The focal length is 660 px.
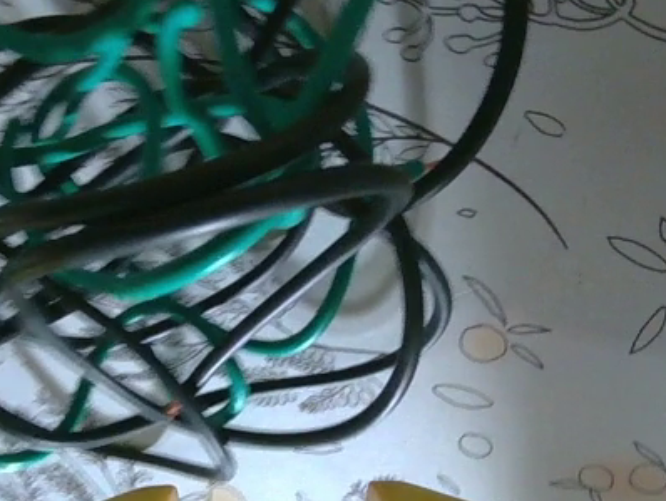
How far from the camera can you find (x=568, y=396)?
0.416 ft

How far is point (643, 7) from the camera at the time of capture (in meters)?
0.105

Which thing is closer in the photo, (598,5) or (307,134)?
(307,134)

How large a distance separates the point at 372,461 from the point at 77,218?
10.0 cm

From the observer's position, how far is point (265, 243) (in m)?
0.130

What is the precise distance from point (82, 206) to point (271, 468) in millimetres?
104

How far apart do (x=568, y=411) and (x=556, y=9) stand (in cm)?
7.2

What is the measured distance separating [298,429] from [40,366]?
66mm

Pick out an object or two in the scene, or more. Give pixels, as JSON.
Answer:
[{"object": "cables", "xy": [144, 166]}]

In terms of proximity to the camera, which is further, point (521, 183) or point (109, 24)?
point (521, 183)

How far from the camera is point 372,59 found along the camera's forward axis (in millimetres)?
116

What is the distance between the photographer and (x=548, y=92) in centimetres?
11.2

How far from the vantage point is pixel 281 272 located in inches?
5.19

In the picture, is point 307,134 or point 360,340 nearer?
point 307,134

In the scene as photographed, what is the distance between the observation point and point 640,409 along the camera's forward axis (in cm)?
12.5

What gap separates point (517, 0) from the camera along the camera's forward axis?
0.103 meters

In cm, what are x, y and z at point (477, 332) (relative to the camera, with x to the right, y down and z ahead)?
(2.7, 1.6, 12.7)

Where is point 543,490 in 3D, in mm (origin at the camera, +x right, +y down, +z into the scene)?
(42, 48, 134)
